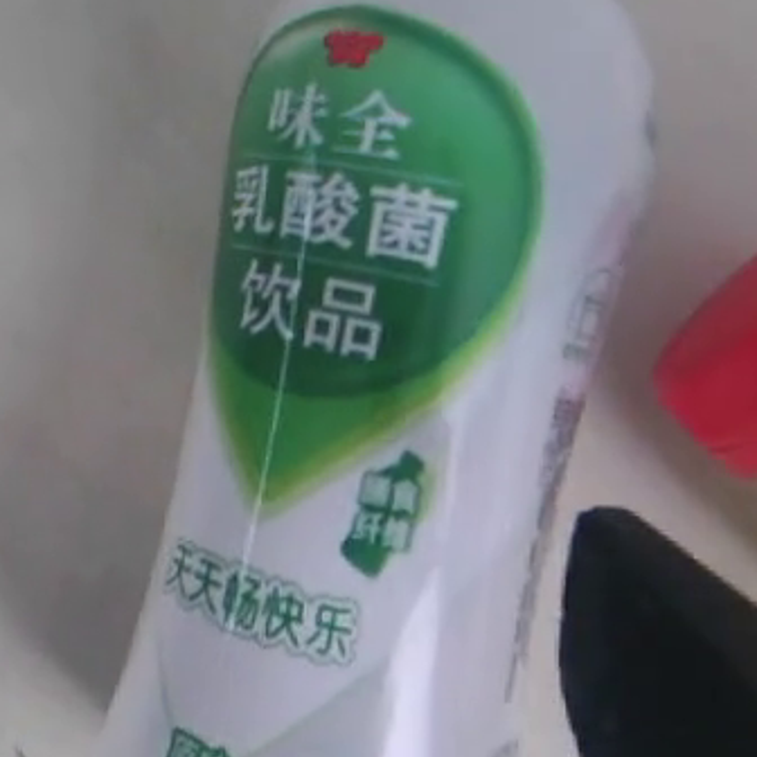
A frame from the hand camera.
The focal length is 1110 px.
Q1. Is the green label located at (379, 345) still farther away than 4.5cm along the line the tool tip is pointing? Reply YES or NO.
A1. NO

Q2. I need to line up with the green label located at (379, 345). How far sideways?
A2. 0.016m right

